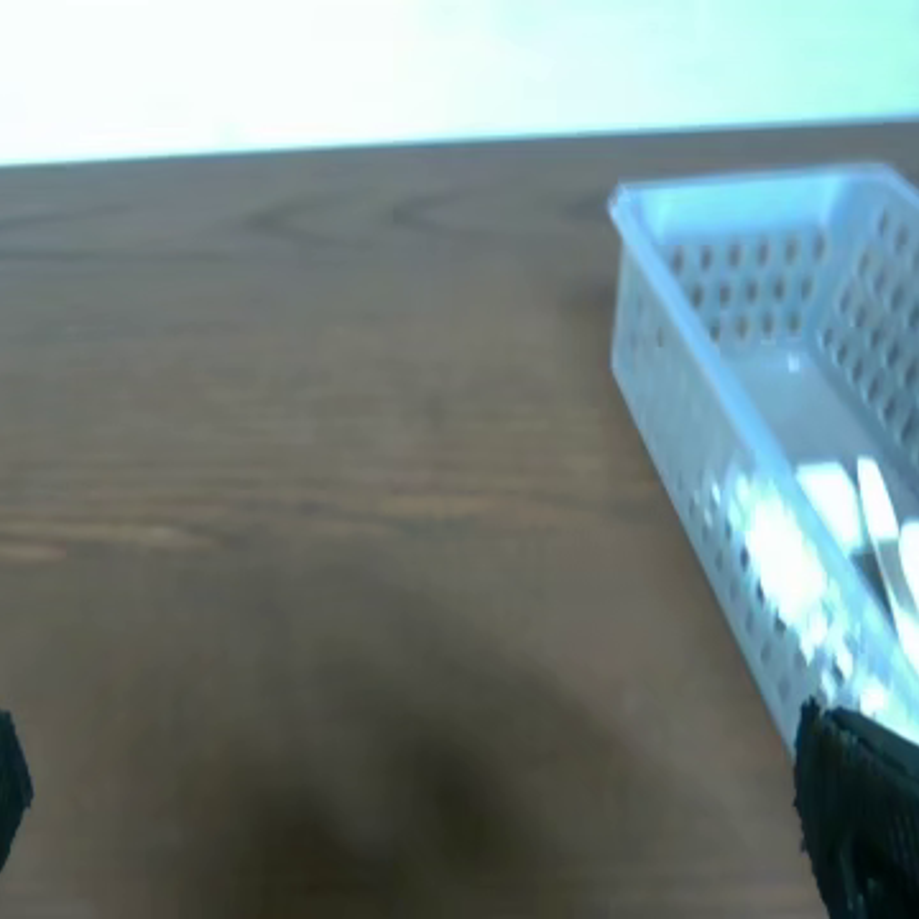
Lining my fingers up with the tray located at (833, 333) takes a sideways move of 8.2 inches right.
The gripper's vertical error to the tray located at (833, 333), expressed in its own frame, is 1.9 inches down.
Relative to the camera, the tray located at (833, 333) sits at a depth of 15.7 inches.
